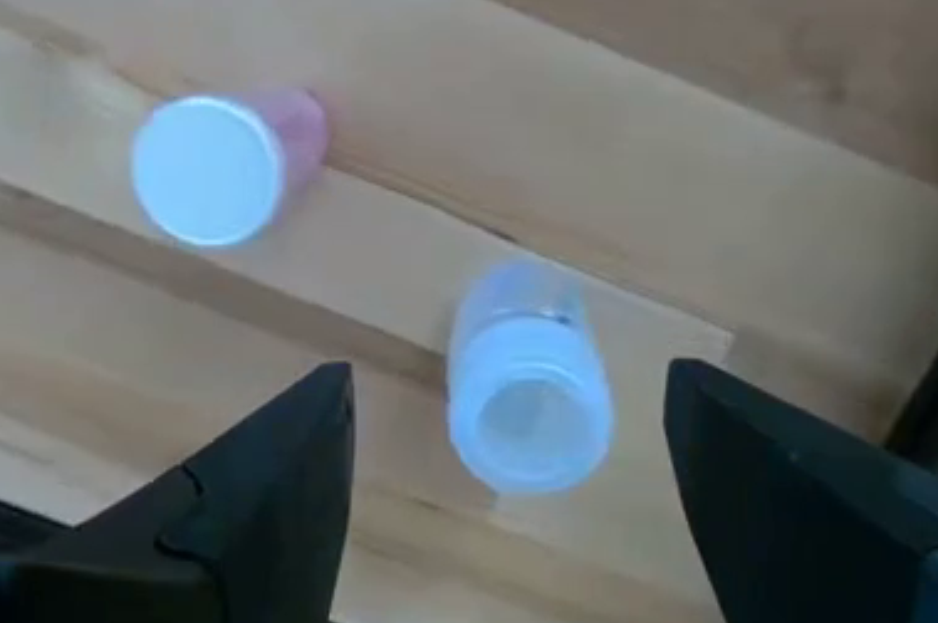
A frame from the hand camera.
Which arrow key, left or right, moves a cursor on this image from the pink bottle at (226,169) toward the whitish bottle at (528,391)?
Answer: right
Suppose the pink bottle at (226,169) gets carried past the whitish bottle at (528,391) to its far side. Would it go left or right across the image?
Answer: right
